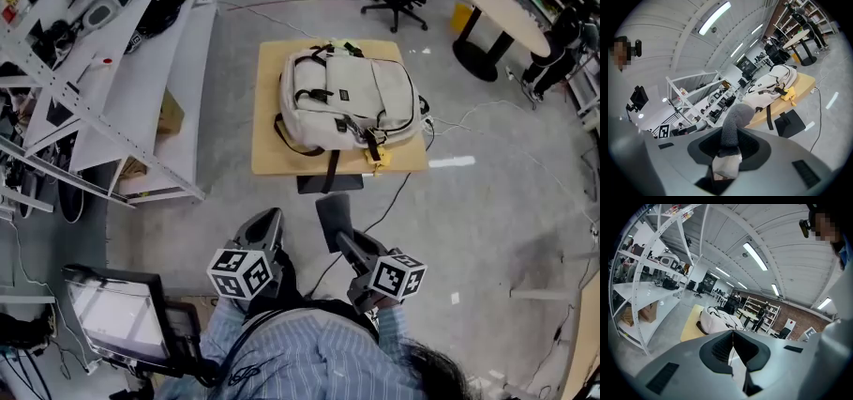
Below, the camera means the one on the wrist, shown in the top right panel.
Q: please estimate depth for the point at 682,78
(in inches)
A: 37.8 in
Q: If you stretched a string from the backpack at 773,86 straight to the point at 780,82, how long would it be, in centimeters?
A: 5.9 cm
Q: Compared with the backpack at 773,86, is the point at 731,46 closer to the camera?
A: no
